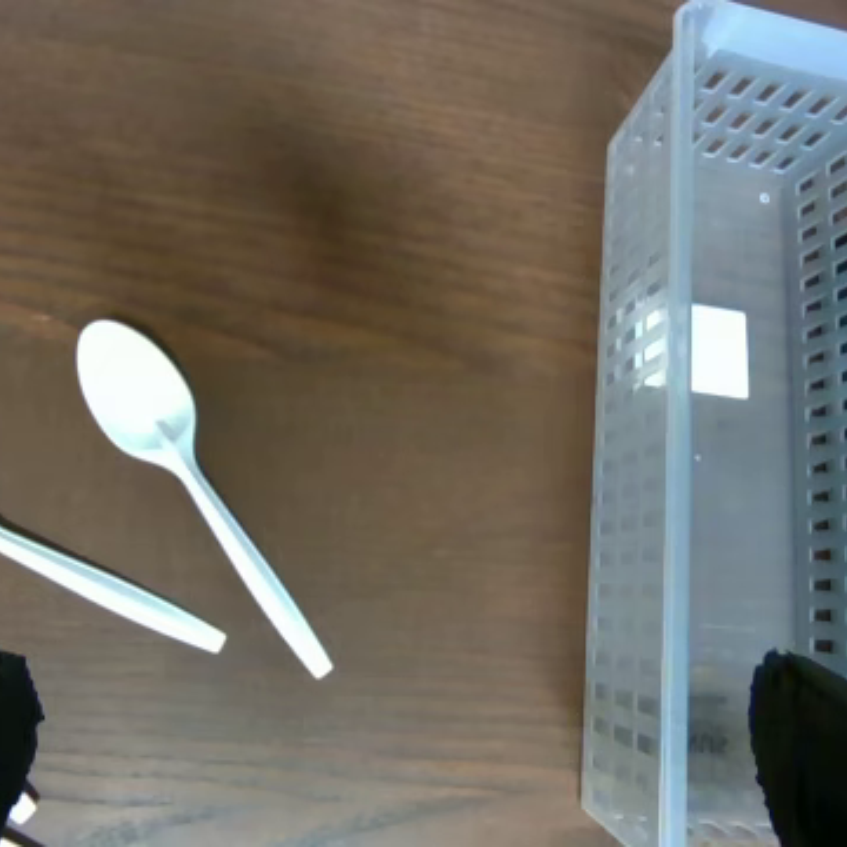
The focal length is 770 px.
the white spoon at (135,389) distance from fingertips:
246 mm
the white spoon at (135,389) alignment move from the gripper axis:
left 103 mm, down 53 mm
